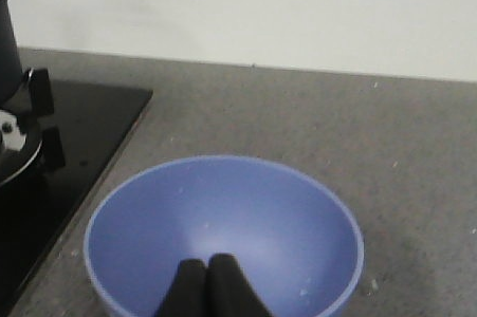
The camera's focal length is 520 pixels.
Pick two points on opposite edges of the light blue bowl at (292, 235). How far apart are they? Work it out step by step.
Physical size ~ 14.7 cm
Edges: (85, 242), (363, 258)
Size in the image = sqrt((363 - 85)**2 + (258 - 242)**2) = 278 px
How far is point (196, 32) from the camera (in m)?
0.653
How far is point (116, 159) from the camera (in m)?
0.474
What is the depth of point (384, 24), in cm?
61.5
